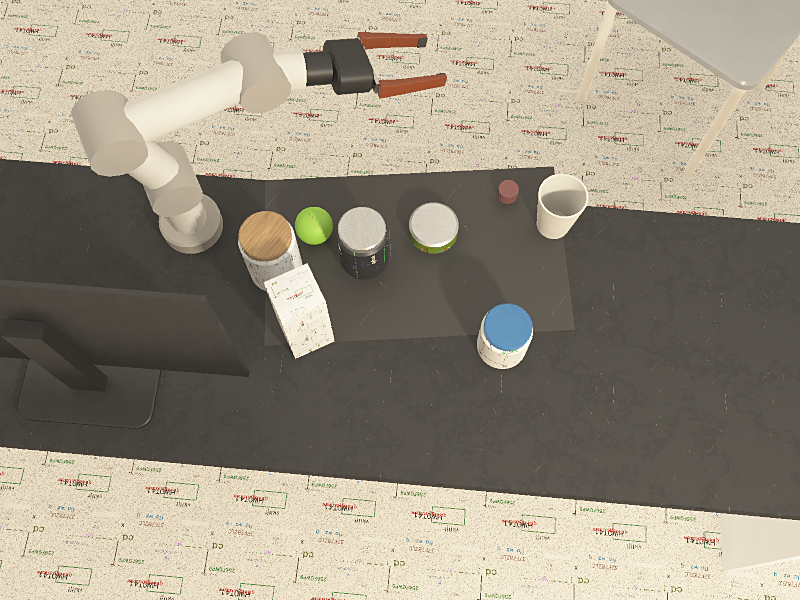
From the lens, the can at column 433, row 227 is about 1.51 m away.
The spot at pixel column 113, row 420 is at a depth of 1.41 m.
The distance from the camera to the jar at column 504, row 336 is 1.36 m.
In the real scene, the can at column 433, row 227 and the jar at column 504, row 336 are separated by 0.25 m, point to point.
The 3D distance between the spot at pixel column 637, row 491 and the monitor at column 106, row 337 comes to 0.83 m.
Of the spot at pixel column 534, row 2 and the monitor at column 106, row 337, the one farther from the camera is the spot at pixel column 534, row 2.
